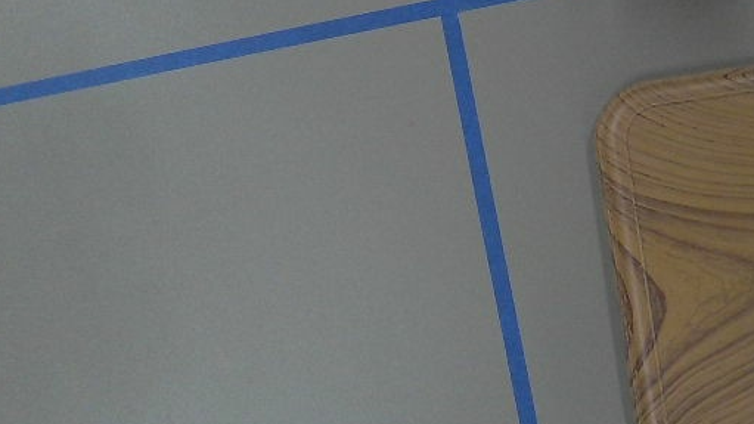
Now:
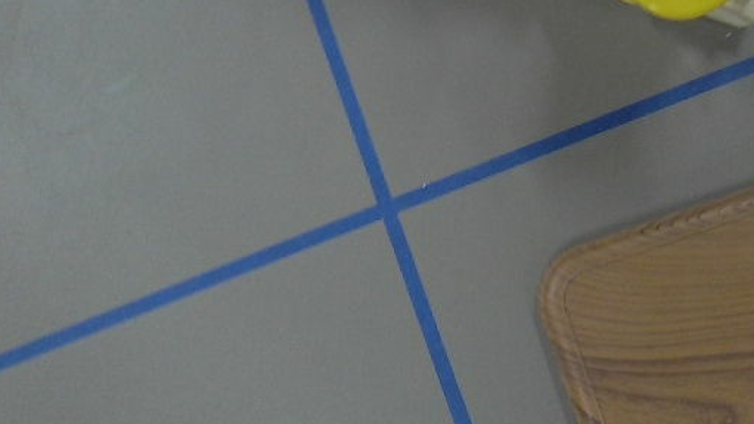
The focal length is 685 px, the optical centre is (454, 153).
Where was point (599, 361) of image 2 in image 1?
[652, 202]
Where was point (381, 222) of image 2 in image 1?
[438, 19]
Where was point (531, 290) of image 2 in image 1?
[591, 119]
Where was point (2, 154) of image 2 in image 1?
out of view
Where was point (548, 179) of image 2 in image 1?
[632, 3]
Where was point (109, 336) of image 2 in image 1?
[124, 92]
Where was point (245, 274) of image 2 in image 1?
[282, 50]
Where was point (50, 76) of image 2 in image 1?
out of view
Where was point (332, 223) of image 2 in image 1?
[386, 11]
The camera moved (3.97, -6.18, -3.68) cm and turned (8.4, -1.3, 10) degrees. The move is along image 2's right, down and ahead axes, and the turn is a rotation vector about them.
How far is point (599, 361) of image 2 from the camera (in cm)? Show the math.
Same point in image 1: (652, 202)
Lens distortion: small
Corrected for the turn = (652, 202) rotated by (-8.4, 1.3, -10) degrees = (687, 267)
Shift in y = 267 - 361 = -94 px
Pixels from centre = 267 - 153 = 114 px
Depth = (focal length * move down - pixels from centre * move ahead) / shift = (685 * (-6.18) - 114 * (-3.68)) / (-94) = (-4233.3 - (-419.52)) / (-94) = -3813.78 / (-94) = 40.6 cm
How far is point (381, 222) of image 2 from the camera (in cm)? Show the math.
Same point in image 1: (438, 19)
Lens distortion: small
Corrected for the turn = (438, 19) rotated by (-8.4, 1.3, -10) degrees = (440, 124)
Shift in y = 124 - 222 = -98 px
Pixels from centre = 124 - 153 = -29 px
Depth = (focal length * move down - pixels from centre * move ahead) / shift = (685 * (-6.18) - (-29) * (-3.68)) / (-98) = (-4233.3 - 106.72) / (-98) = -4340.02 / (-98) = 44.3 cm
